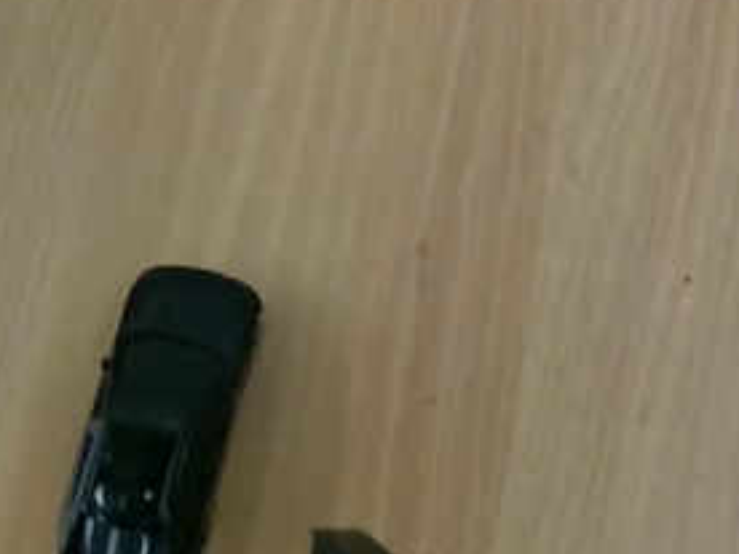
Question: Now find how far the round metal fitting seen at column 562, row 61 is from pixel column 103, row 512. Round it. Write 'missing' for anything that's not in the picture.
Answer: missing

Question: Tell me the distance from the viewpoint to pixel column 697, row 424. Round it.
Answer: 21 cm

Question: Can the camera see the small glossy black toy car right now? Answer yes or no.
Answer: yes

